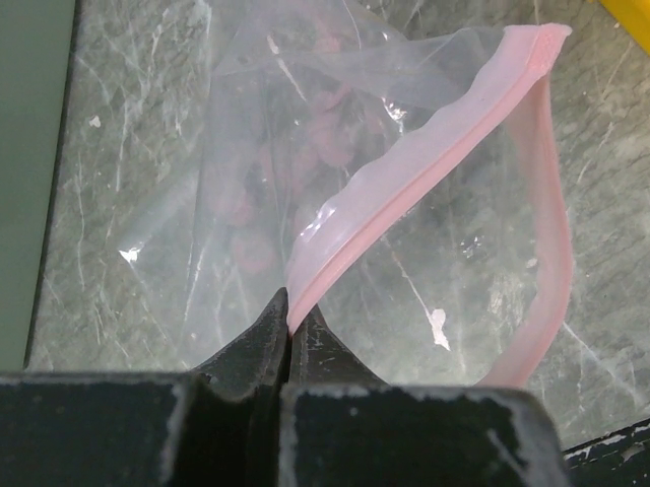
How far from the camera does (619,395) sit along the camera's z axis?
12.35 inches

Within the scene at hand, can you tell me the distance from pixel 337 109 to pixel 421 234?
0.117 meters

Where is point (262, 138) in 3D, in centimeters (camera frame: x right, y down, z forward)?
(-5.2, -8.7, 36.3)

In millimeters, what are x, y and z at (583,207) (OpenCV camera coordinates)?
(183, -26, 313)

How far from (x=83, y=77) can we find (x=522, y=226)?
41.0 centimetres

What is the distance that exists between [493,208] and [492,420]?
0.318 m

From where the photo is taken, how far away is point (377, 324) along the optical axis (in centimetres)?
35.3

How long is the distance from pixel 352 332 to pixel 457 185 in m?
0.142

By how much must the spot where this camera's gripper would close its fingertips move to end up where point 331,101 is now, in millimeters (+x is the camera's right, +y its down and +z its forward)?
(14, -128, 191)

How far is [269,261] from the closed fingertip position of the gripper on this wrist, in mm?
221

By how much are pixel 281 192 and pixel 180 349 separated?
6.86 inches

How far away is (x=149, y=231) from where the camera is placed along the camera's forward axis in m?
0.399

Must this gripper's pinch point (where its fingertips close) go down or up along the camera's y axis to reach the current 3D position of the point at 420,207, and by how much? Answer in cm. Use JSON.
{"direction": "up", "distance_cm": 4.6}

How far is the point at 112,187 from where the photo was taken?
1.335 ft

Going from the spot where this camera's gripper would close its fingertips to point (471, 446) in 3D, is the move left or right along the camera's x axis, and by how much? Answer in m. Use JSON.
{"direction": "right", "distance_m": 0.020}

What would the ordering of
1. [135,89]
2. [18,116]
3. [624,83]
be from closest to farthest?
[624,83] < [18,116] < [135,89]

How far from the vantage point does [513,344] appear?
329 millimetres

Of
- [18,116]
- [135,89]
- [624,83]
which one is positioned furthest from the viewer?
[135,89]

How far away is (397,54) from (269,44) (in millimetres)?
106

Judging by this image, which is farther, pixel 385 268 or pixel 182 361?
pixel 182 361

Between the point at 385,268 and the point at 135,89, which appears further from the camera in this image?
the point at 135,89

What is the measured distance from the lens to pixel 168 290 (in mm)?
398

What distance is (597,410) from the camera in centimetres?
31.7

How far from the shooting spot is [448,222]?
33.6 cm

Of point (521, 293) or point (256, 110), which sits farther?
point (256, 110)

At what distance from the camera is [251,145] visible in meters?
0.367

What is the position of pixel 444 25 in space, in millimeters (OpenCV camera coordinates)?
(89, -163, 329)
